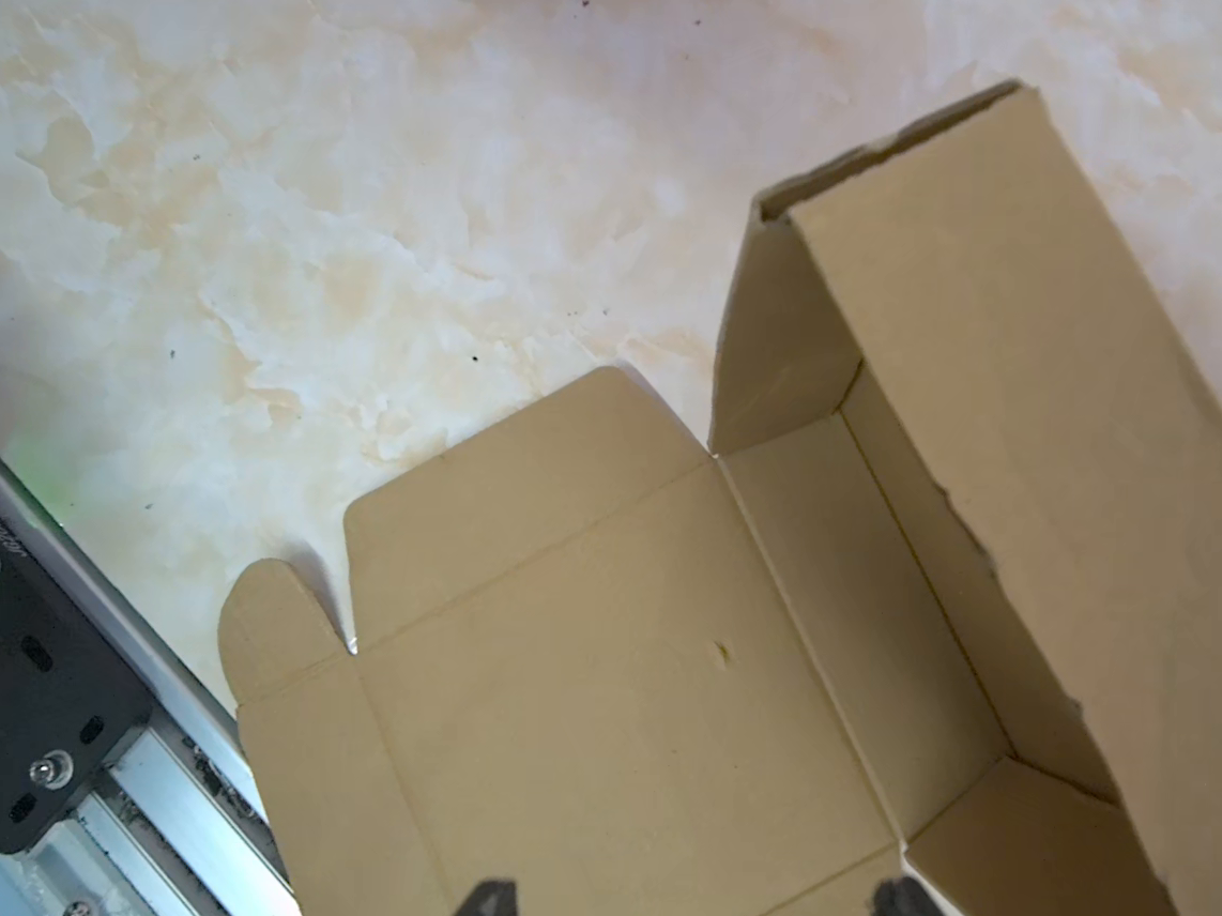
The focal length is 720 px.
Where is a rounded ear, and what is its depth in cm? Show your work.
Location: (280, 636)
Edge pixels: (241, 574), (294, 680)
Size in pixels = sqrt((294 - 241)^2 + (680 - 574)^2) = 119 px
Physical size: about 4.4 cm
Distance from the camera = focal length * physical size / size in pixels = 720 * 4.4 / 119 = 26.6 cm
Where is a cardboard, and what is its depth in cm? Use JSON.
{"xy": [637, 738], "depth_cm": 25.7}
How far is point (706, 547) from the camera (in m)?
0.265
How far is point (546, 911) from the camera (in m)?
0.251
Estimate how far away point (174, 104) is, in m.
0.302
